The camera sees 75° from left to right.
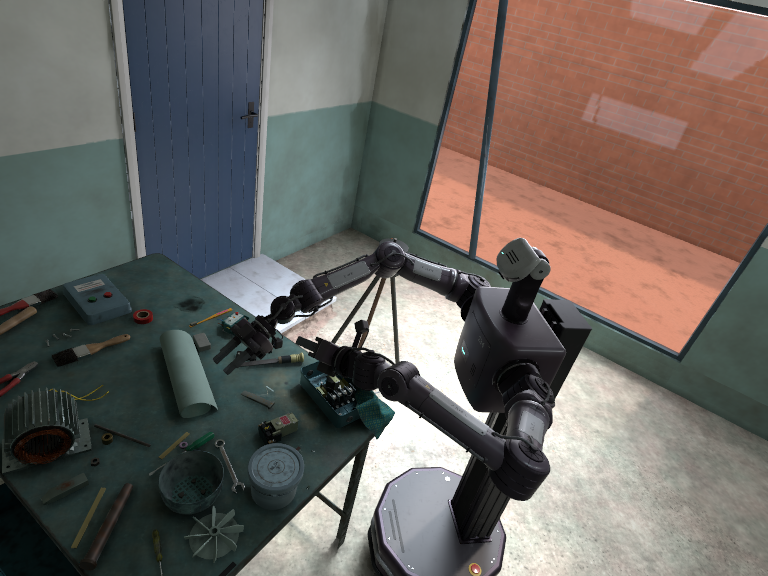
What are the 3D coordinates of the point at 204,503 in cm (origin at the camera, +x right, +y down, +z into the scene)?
(-43.1, 51.8, 119.5)

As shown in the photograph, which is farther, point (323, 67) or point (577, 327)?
point (323, 67)

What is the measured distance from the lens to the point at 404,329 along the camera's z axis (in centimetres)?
332.9

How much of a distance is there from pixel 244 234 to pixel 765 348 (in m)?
3.259

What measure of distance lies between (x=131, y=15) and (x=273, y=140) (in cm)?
111.7

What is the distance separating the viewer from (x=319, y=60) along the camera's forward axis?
3161 mm

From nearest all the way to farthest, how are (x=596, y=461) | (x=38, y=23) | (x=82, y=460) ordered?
(x=82, y=460) < (x=38, y=23) < (x=596, y=461)

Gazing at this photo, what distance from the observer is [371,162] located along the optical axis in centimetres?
402.0

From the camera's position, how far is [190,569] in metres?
1.117

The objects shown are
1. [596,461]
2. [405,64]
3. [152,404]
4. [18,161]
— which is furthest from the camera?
[405,64]

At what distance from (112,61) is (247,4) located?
0.784 m

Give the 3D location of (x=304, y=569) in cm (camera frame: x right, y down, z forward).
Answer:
(-31.1, 110.2, 194.6)

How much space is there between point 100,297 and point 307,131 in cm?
201.3

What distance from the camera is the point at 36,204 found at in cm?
216.3

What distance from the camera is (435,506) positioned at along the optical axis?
78.13 inches

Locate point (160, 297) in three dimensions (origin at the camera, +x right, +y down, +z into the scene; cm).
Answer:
(-84.2, 3.6, 187.4)

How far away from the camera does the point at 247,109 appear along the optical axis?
112.76 inches

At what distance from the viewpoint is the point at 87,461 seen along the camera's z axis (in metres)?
1.283

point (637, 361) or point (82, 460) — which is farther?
point (637, 361)

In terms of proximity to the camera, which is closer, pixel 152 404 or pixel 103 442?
pixel 103 442

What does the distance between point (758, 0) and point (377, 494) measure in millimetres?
2948

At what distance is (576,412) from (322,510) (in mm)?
1646

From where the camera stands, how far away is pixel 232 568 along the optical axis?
113.2cm
